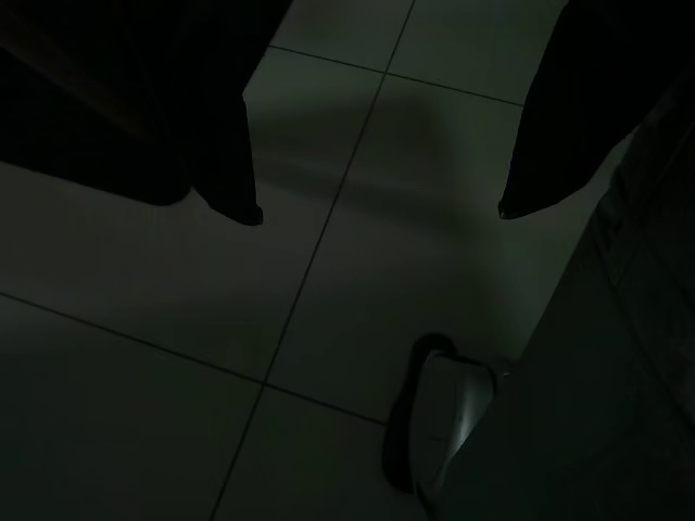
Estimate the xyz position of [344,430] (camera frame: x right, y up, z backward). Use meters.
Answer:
(-0.004, -0.202, -0.540)

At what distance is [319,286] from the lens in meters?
0.612

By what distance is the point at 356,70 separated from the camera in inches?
30.22

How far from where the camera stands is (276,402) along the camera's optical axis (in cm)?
55.2

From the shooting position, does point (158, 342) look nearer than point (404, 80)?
Yes

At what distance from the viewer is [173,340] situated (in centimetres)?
58.5

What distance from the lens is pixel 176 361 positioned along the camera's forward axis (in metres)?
0.574

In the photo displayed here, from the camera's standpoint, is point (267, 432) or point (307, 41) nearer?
point (267, 432)

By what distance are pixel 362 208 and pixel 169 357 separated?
344 millimetres

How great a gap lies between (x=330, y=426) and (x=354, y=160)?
0.402 m

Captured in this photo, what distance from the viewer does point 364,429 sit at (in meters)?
0.540

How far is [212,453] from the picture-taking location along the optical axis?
533 millimetres

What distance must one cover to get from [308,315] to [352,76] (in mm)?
443

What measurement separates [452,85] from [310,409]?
584 millimetres

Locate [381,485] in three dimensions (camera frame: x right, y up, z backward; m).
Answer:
(0.041, -0.261, -0.516)

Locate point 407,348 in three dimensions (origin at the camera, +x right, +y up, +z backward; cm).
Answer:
(8.0, -10.7, -57.5)

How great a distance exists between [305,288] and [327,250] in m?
0.065

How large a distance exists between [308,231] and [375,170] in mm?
147

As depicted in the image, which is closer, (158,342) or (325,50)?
(158,342)

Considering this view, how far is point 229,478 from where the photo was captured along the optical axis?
52.3 centimetres

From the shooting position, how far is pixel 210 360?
57.4 cm
